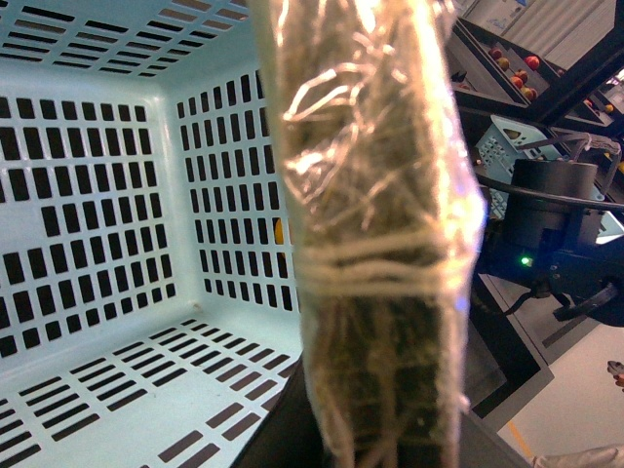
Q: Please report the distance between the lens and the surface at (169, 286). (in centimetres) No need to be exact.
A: about 35 cm
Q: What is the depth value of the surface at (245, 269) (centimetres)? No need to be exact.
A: about 32 cm
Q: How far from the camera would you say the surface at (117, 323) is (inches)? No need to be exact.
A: about 12 in
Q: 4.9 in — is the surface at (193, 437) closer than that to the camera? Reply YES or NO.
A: NO
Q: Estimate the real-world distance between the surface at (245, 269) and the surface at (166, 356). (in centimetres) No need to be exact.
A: about 9 cm
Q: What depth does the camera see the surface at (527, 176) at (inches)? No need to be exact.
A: about 12 in
